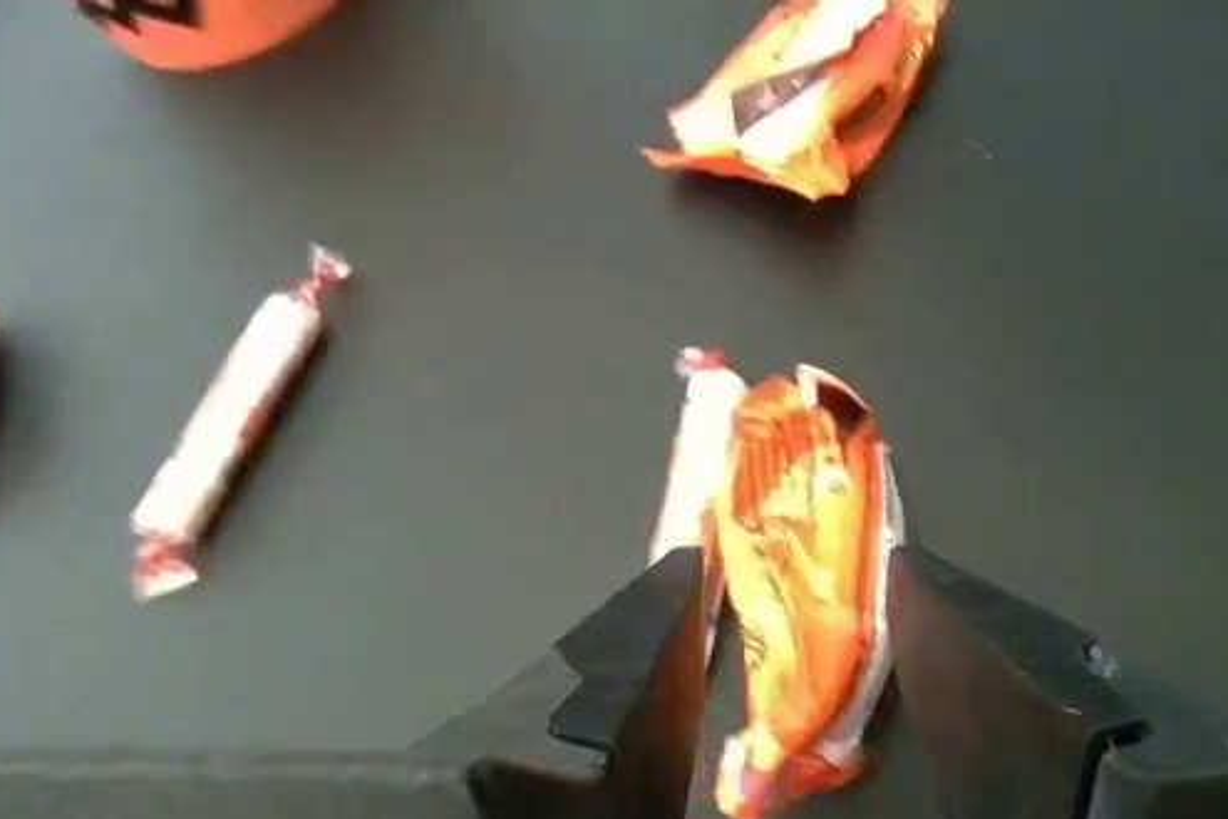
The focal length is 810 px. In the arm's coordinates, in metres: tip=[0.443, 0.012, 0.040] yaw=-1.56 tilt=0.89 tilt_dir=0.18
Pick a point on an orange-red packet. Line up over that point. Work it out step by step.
Orange-red packet: pixel (787, 122)
Spot straight below the gripper: (817, 627)
Offset right in the picture ~ -0.001 m
Offset up in the picture ~ 0.115 m
Picture right, in the arm's axes = (cos(yaw), sin(yaw)) = (cos(-1.56), sin(-1.56)) = (0.011, -1.000)
Picture up, in the arm's axes = (-sin(yaw), cos(yaw)) = (1.000, 0.011)
Move = offset right * picture right + offset up * picture up = -0.001 * (0.011, -1.000) + 0.115 * (1.000, 0.011) = (0.115, 0.002) m
Goal = tip + move = (0.443, 0.012) + (0.115, 0.002) = (0.558, 0.014) m
Length of the move = sqrt(0.115**2 + 0.002**2) = 0.115 m
Lined up already (within 0.02 m)? 0.115 >= 0.02, so no
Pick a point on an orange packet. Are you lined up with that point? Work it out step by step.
Orange packet: pixel (809, 524)
Spot straight below the gripper: (817, 627)
Offset right in the picture ~ -0.001 m
Offset up in the picture ~ 0.018 m
Picture right, in the arm's axes = (cos(yaw), sin(yaw)) = (cos(-1.56), sin(-1.56)) = (0.011, -1.000)
Picture up, in the arm's axes = (-sin(yaw), cos(yaw)) = (1.000, 0.011)
Move = offset right * picture right + offset up * picture up = -0.001 * (0.011, -1.000) + 0.018 * (1.000, 0.011) = (0.018, 0.001) m
Goal = tip + move = (0.443, 0.012) + (0.018, 0.001) = (0.461, 0.013) m
Length of the move = sqrt(0.018**2 + 0.001**2) = 0.018 m
Lined up (within 0.02 m)? 0.018 < 0.02, so yes
